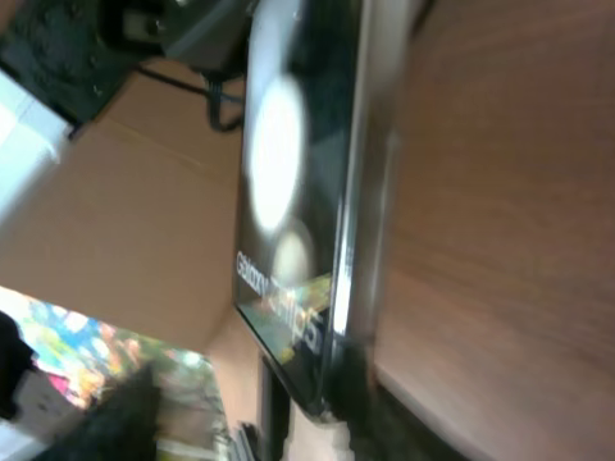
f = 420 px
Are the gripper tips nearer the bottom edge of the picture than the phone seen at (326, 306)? Yes.
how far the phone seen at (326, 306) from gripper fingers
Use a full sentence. The gap from the gripper tips to the phone seen at (326, 306) is around 0.033 metres.
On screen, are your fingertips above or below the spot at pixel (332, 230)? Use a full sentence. The fingertips appear below the spot at pixel (332, 230) in the picture.
